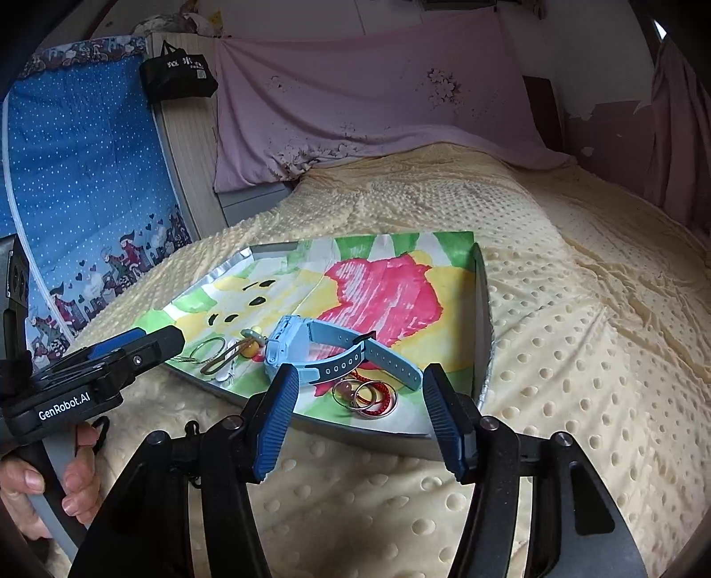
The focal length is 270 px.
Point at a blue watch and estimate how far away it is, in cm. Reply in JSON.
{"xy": [287, 344], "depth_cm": 18.3}
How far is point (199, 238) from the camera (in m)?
1.217
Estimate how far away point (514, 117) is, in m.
1.004
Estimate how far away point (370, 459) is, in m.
0.143
